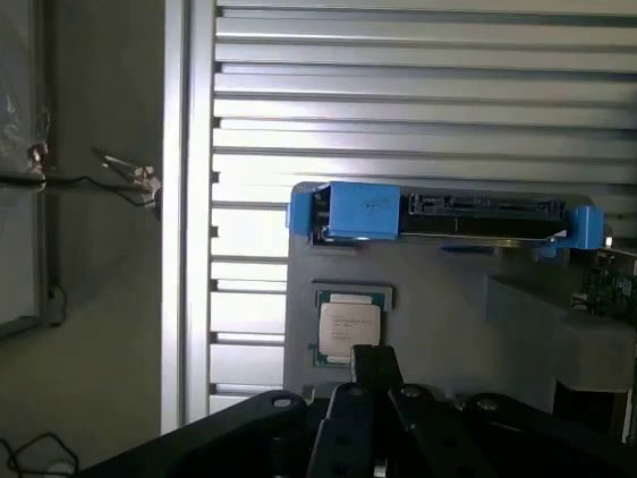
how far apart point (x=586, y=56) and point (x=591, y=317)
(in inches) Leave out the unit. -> 8.4
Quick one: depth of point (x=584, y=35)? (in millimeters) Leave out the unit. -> 307
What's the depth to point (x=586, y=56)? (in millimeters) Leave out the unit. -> 308
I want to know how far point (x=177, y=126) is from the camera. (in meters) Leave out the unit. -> 0.328
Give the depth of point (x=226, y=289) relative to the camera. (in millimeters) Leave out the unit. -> 338
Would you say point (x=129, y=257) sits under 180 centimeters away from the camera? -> Yes
